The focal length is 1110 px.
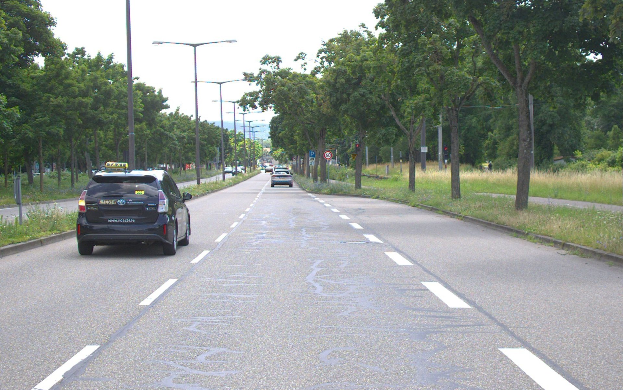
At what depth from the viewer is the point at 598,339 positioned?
10.4 meters

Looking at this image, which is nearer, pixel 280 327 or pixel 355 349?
pixel 355 349

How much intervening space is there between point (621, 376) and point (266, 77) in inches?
2830

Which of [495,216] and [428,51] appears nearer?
[495,216]

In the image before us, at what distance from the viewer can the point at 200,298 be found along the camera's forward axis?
1351 centimetres

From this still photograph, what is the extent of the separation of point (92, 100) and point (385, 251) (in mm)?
48961

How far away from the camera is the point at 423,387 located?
804 cm

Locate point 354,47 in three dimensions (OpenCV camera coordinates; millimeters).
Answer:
(2779, -8718, 68256)

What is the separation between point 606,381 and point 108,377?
147 inches

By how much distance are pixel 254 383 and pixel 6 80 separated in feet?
174

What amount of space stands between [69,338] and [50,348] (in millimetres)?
565

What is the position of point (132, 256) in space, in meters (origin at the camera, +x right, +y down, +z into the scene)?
(-3.19, 1.17, 20.06)

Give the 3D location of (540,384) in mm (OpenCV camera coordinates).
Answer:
(1690, 1406, 8143)

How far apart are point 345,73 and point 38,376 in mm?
59076

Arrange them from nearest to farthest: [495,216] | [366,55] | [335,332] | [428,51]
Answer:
[335,332] < [495,216] < [428,51] < [366,55]

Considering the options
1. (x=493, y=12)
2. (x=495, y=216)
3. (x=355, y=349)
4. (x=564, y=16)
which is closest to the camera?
(x=355, y=349)

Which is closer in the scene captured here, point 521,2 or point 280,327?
point 280,327

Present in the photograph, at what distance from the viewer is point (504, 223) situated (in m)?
30.5

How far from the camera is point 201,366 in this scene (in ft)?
28.8

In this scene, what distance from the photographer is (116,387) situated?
7.95m

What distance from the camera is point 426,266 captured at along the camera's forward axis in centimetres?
1838

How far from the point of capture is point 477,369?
8.80 m

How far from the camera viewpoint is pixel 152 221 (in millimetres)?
18853
